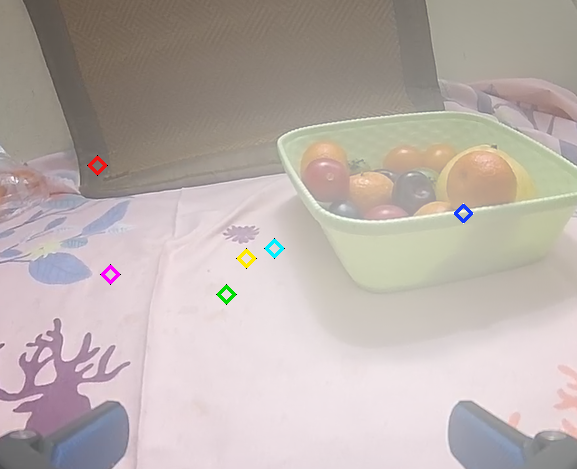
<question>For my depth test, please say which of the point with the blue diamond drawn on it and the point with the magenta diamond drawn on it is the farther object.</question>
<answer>The point with the magenta diamond drawn on it.</answer>
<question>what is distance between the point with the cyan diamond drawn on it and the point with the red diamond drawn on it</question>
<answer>27.9 cm.</answer>
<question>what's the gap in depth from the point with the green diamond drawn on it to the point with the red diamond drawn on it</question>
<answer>21.8 cm.</answer>
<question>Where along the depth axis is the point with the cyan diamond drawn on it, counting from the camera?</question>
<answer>31.9 cm.</answer>
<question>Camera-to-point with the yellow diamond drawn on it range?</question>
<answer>31.1 cm.</answer>
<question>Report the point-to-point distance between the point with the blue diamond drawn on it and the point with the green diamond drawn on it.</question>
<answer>14.0 cm.</answer>
